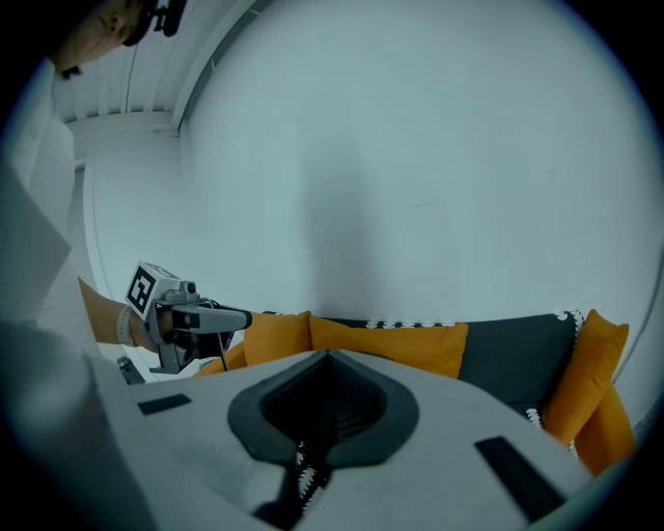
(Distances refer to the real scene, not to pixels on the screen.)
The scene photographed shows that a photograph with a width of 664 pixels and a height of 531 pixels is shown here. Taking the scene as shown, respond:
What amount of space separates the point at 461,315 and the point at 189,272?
6.940 ft

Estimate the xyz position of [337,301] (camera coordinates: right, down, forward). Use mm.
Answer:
(22, 138, 609)

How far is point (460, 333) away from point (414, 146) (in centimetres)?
48.5

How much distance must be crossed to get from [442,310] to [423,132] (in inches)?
19.99

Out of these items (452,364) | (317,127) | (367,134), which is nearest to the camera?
(452,364)

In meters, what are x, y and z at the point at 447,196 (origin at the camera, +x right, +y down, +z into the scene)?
(0.291, -0.176, 0.324)

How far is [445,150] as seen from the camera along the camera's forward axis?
286 mm

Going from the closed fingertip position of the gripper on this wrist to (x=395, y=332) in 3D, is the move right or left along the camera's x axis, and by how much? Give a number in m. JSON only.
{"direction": "right", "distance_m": 0.178}

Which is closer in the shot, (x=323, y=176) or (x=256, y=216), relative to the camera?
(x=323, y=176)

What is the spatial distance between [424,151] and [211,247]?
4.563ft

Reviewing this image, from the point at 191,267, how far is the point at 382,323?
175.8cm

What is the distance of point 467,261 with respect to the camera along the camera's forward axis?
0.344 meters

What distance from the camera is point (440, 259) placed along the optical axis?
382mm

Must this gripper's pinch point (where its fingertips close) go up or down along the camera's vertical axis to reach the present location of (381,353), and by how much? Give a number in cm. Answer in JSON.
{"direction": "down", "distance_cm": 17.2}

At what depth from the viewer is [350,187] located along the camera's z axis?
17.72 inches

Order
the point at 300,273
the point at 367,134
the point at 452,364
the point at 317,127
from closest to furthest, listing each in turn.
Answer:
the point at 452,364
the point at 367,134
the point at 317,127
the point at 300,273

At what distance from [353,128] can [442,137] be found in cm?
25.1

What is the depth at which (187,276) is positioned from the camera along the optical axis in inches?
54.28

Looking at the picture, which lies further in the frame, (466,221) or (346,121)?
(346,121)

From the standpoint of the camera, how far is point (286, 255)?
0.669 m

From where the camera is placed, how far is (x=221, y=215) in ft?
2.843

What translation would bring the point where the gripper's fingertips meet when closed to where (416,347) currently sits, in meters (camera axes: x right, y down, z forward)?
(0.213, 0.147, 0.224)

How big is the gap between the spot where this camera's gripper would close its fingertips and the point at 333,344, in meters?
0.416

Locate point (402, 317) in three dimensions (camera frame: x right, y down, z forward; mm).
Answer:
(239, 176, 496)

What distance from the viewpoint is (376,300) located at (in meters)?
0.531

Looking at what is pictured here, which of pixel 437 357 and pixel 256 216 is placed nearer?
pixel 437 357

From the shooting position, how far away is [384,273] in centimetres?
48.5
